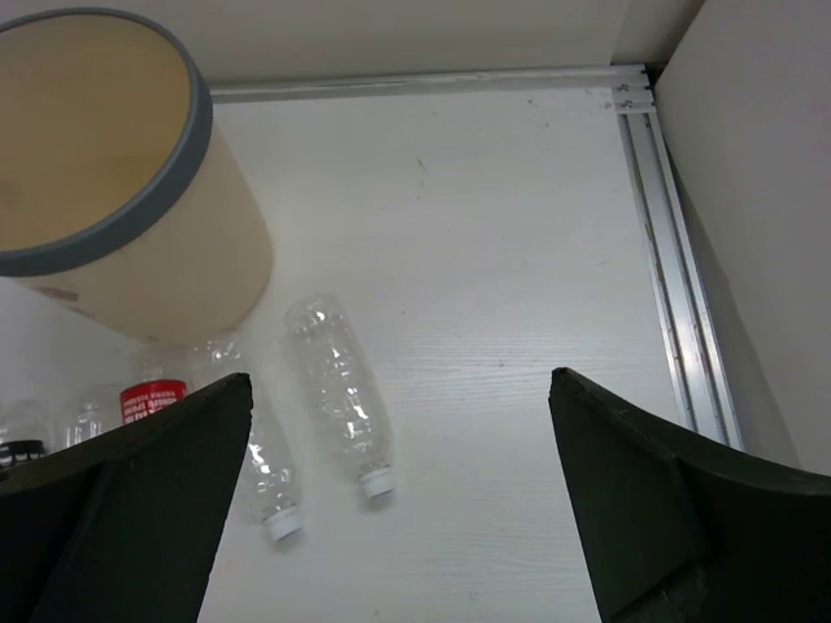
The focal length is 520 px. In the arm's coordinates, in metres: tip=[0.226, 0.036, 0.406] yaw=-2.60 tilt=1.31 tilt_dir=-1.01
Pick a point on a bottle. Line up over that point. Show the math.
Bottle: pixel (339, 377)
Going straight down, the gripper lands at: (434, 500)
Error right in the picture ≈ -0.096 m
Error up in the picture ≈ 0.122 m
Picture right, in the arm's axes = (cos(yaw), sin(yaw)) = (cos(-2.60), sin(-2.60)) = (-0.857, -0.516)
Picture up, in the arm's axes = (-sin(yaw), cos(yaw)) = (0.516, -0.857)
Move = error right × picture right + error up × picture up = -0.096 × (-0.857, -0.516) + 0.122 × (0.516, -0.857) = (0.145, -0.055) m
Target = tip + move = (0.226, 0.036) + (0.145, -0.055) = (0.371, -0.019) m
Distance to move = √(0.145² + (-0.055)²) = 0.155 m
Lined up to begin with (within 0.02 m)? 0.155 ≥ 0.02, so no
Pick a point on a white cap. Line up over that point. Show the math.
White cap: pixel (283, 522)
Going straight down, the gripper lands at: (434, 500)
Error right in the picture ≈ -0.139 m
Error up in the picture ≈ -0.020 m
Picture right, in the arm's axes = (cos(yaw), sin(yaw)) = (cos(-2.60), sin(-2.60)) = (-0.857, -0.516)
Picture up, in the arm's axes = (-sin(yaw), cos(yaw)) = (0.516, -0.857)
Move = error right × picture right + error up × picture up = -0.139 × (-0.857, -0.516) + (-0.020) × (0.516, -0.857) = (0.109, 0.089) m
Target = tip + move = (0.226, 0.036) + (0.109, 0.089) = (0.335, 0.125) m
Distance to move = √(0.109² + 0.089²) = 0.141 m
Lined up to begin with (within 0.02 m)? 0.141 ≥ 0.02, so no
